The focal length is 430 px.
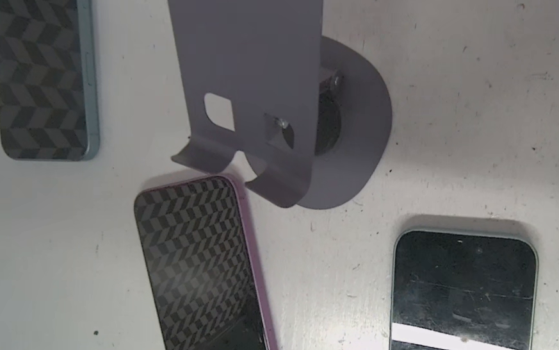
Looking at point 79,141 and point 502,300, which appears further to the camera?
point 79,141

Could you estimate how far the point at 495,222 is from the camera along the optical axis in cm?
20.4

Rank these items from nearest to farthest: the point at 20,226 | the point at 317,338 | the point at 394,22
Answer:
the point at 394,22 → the point at 317,338 → the point at 20,226

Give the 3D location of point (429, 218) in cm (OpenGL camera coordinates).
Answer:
(8.1, -2.2, -21.7)

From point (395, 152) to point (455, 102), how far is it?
38 millimetres

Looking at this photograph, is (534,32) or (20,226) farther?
(20,226)

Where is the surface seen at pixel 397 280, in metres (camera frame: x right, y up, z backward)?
(0.065, -0.053, -0.220)

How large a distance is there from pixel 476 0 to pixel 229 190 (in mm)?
160

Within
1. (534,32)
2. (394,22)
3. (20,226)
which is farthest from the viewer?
(20,226)

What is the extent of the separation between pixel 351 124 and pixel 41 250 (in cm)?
23.2

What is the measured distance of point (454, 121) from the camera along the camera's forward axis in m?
0.211

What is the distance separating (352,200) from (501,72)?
97 millimetres

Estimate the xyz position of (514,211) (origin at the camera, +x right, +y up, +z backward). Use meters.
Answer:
(0.119, -0.017, -0.201)

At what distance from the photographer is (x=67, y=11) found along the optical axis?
11.49 inches

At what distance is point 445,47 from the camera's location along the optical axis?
21.2 cm

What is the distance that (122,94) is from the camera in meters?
0.289

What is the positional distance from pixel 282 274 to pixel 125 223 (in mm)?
110

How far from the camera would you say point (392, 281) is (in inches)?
8.78

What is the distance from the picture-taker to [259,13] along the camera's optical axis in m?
0.152

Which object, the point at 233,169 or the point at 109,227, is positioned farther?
the point at 109,227

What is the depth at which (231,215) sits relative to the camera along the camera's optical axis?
0.829ft

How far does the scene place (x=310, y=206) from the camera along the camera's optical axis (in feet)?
0.793

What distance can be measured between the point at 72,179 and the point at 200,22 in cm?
18.4
